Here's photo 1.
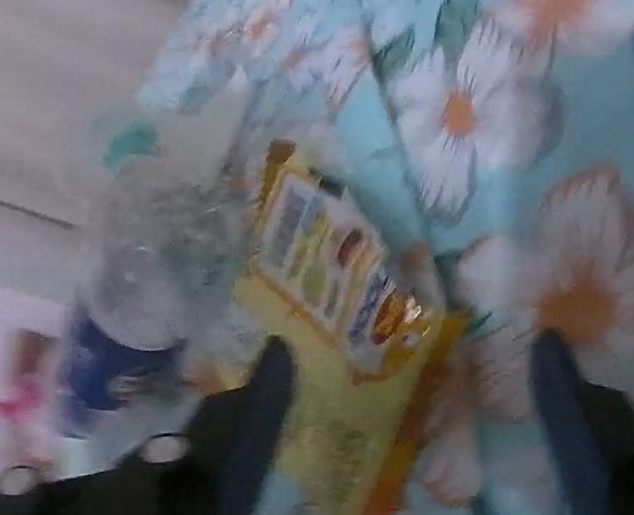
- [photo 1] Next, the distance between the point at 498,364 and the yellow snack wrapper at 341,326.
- The distance is about 5.3 cm.
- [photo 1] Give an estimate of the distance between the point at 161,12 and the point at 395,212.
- They're about 110.6 cm apart.
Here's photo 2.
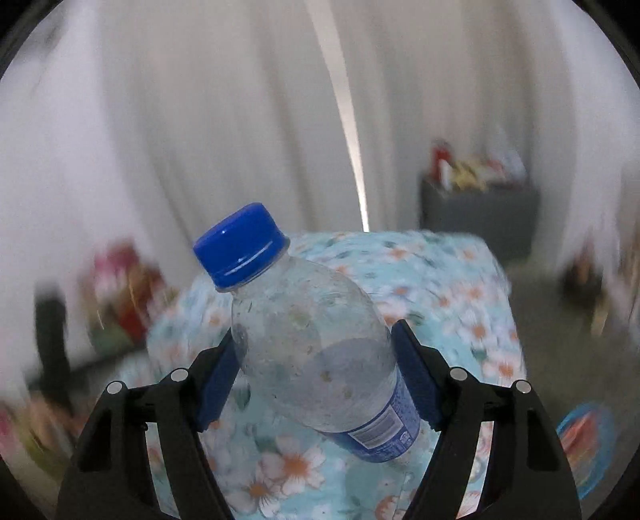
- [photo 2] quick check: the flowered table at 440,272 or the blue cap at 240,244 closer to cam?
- The blue cap is in front.
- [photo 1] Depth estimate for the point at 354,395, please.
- The depth is 15.6 cm.
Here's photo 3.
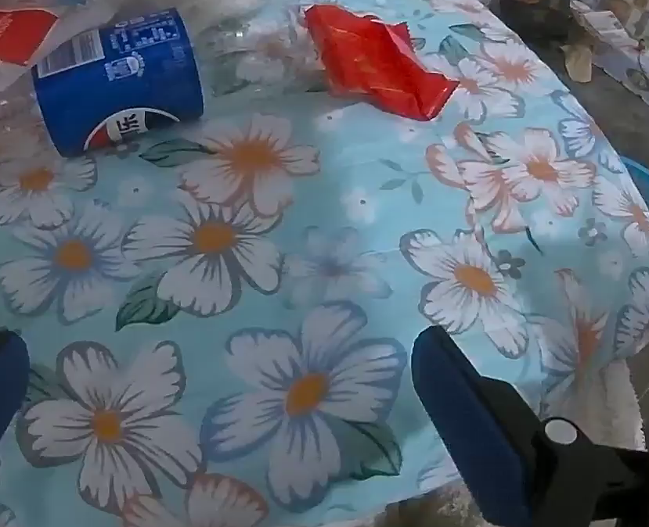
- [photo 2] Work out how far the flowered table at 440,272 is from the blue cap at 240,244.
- ~37.5 cm
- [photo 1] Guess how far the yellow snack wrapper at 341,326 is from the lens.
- Depth: 16.4 cm.
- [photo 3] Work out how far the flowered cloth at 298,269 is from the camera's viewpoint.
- It's roughly 20.8 cm from the lens.
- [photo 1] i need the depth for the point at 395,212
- Approximately 16.9 cm.
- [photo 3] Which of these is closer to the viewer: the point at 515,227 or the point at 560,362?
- The point at 560,362 is nearer.
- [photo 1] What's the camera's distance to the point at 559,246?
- About 12.2 cm from the camera.
